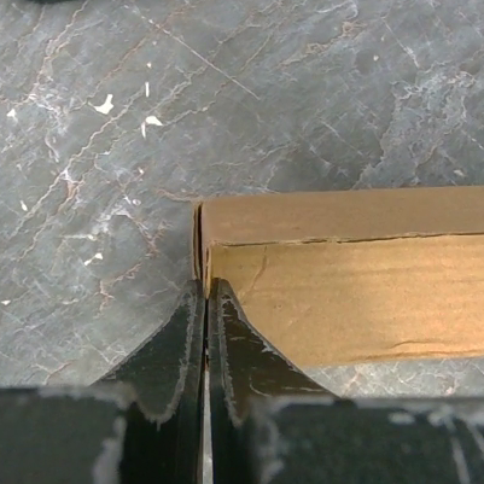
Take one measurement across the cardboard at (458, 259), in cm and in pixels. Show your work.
True size ≈ 5.3 cm
Edge pixels: (455, 187), (463, 355)
Size in the image = √((463 − 455)² + (355 − 187)²) = 168 px
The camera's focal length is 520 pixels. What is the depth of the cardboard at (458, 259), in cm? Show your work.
Depth = focal length × true size ÷ size in the image = 520 × 5.3 ÷ 168 = 16.4 cm
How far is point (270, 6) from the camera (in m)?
0.277
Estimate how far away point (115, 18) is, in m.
0.270
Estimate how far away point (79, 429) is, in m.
0.032
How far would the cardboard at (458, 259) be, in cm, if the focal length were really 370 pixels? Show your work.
Depth = focal length × true size ÷ size in the image = 370 × 5.3 ÷ 168 = 11.7 cm
